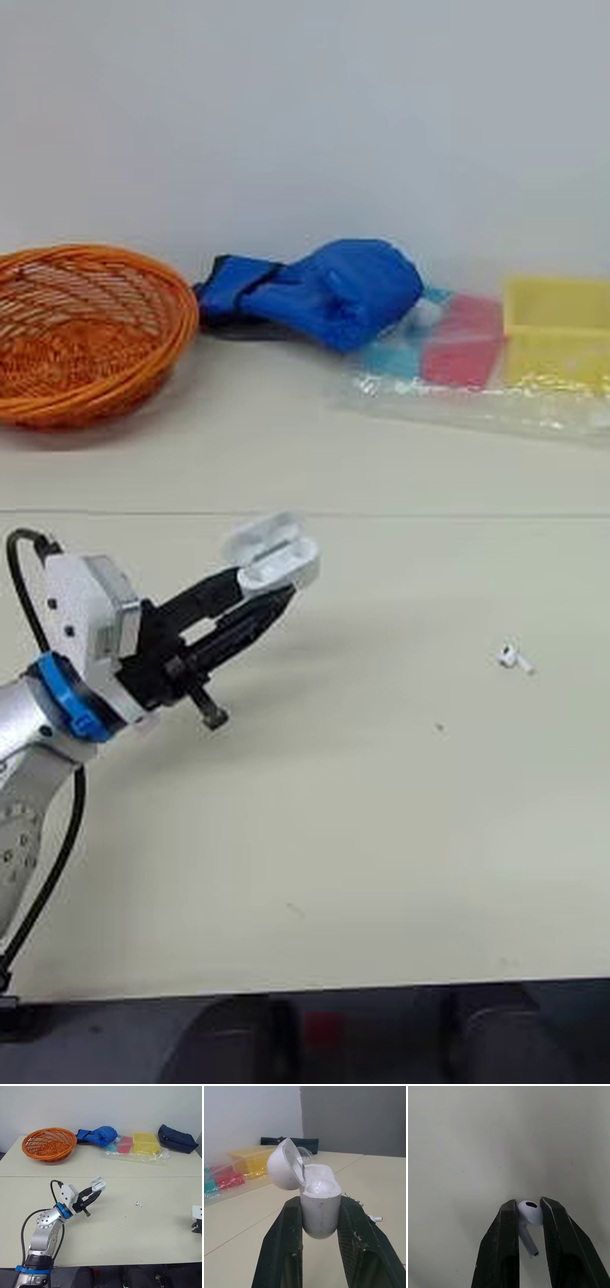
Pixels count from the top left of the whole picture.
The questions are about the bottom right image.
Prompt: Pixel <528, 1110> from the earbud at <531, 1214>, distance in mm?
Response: roughly 58 millimeters

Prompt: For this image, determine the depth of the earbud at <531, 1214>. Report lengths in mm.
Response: roughly 93 millimeters

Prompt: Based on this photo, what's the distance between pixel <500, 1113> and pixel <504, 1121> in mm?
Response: roughly 5 millimeters

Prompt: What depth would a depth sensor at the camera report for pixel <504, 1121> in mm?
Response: roughly 92 millimeters

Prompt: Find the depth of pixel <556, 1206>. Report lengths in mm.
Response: roughly 81 millimeters

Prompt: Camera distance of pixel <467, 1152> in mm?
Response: roughly 98 millimeters

